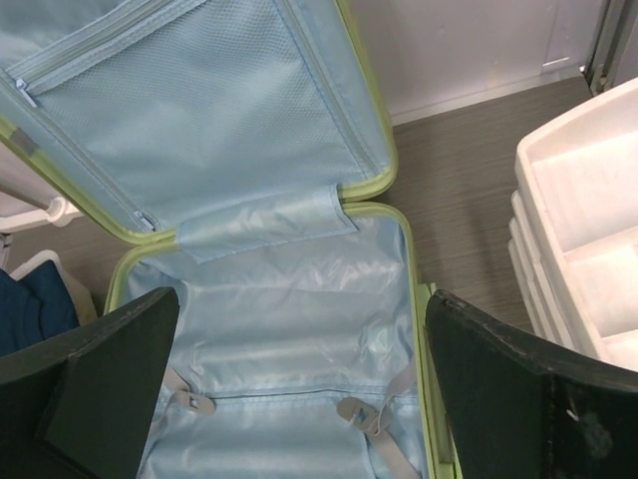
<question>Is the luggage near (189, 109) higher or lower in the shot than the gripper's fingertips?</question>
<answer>Higher.</answer>
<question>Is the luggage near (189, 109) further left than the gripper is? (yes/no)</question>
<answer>Yes.</answer>
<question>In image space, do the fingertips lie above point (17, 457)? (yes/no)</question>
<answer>Yes.</answer>
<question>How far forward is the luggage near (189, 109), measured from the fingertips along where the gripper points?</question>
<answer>~33.5 cm.</answer>
